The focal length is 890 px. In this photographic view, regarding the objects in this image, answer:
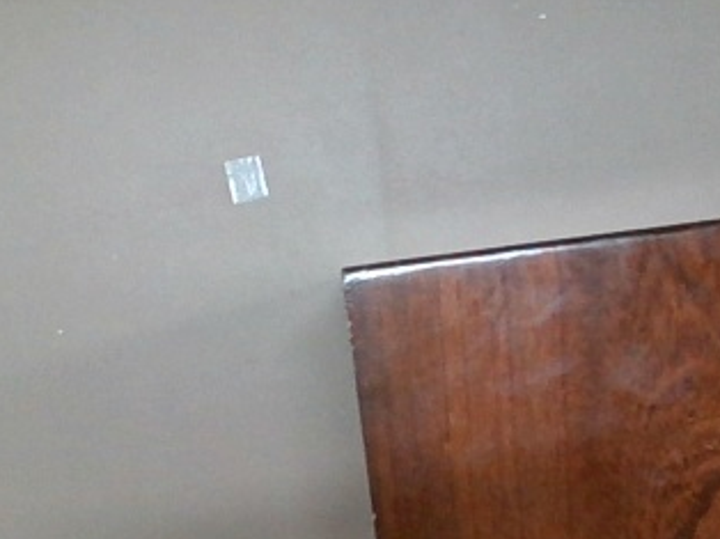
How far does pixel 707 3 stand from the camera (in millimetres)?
618

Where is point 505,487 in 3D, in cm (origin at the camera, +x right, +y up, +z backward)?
(6.5, -9.8, -40.0)

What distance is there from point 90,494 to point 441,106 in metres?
0.360

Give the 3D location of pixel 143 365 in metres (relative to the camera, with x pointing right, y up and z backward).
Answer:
(-0.150, -0.067, -0.605)

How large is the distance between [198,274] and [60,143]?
0.131m

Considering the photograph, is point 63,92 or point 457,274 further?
point 63,92

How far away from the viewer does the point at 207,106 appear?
24.04 inches

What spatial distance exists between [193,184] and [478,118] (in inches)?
7.83

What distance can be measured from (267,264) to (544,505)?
0.277 metres

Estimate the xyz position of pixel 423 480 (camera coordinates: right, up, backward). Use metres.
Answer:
(0.028, -0.095, -0.399)

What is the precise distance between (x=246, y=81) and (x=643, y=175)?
0.277m

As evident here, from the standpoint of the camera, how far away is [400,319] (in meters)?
0.401

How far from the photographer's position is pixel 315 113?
61.2 cm

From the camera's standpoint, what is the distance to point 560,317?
402mm

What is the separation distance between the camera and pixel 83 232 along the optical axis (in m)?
0.606

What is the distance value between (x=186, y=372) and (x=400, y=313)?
0.251m

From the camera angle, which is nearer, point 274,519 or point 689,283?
point 689,283

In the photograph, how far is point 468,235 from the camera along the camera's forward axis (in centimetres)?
61.1

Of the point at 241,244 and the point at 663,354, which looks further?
the point at 241,244

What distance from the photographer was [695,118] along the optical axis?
0.616 m

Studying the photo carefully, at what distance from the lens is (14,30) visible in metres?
0.609
